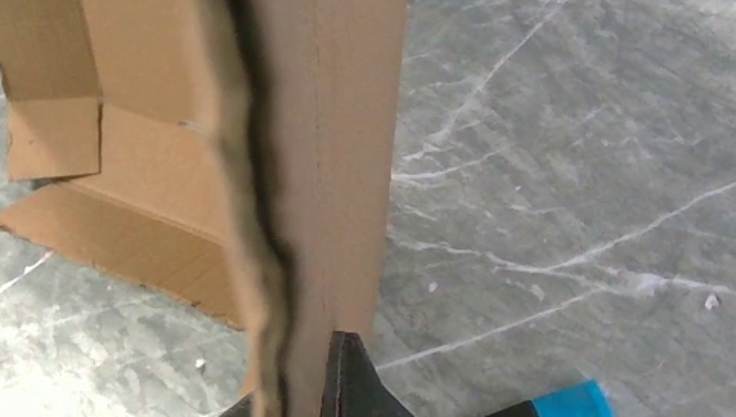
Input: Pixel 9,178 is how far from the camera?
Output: Roughly 42.1 centimeters.
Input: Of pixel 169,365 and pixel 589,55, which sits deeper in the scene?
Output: Pixel 589,55 is the more distant one.
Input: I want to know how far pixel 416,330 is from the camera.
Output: 34.5 centimeters, roughly.
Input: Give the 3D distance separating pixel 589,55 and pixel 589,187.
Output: 9.2 centimeters
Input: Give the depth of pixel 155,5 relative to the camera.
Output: Estimated at 36.9 centimeters.
